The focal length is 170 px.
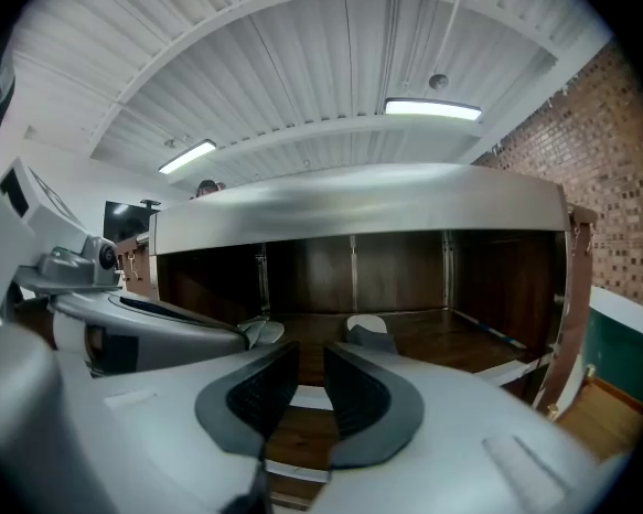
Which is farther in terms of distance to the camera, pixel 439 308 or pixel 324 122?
pixel 324 122

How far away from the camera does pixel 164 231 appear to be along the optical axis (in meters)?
0.206

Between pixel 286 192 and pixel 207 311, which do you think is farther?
pixel 207 311

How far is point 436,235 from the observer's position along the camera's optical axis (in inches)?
22.03

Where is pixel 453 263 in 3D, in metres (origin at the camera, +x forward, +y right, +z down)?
(0.525, 0.483, 0.020)

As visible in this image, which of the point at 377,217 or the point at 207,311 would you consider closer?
the point at 377,217

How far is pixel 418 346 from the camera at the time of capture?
1.037 ft

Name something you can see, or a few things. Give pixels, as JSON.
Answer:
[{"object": "white insole", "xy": [371, 322]}, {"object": "brown wooden shelf", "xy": [457, 345]}]

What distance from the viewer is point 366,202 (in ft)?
0.548

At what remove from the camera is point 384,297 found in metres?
0.576

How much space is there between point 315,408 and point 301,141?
3097 millimetres

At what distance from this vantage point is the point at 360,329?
322mm

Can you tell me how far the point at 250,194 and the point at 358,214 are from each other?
127 mm

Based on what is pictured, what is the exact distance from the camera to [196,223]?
19.5 centimetres

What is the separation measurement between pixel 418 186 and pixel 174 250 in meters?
0.343

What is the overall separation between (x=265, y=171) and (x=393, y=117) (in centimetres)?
262.9

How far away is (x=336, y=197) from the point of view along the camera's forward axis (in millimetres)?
171

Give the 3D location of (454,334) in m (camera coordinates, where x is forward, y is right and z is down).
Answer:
(0.335, 0.337, 0.191)
